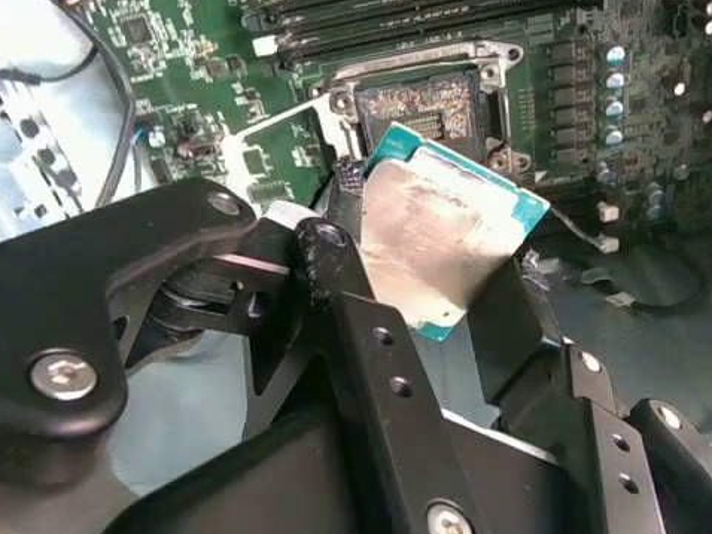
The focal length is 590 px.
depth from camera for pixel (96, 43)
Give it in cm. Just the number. 27.6
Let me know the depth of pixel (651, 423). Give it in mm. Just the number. 105
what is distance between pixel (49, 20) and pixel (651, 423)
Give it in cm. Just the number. 31.0
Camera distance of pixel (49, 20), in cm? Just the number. 29.0
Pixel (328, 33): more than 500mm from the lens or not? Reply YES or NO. NO
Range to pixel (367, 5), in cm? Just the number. 26.3
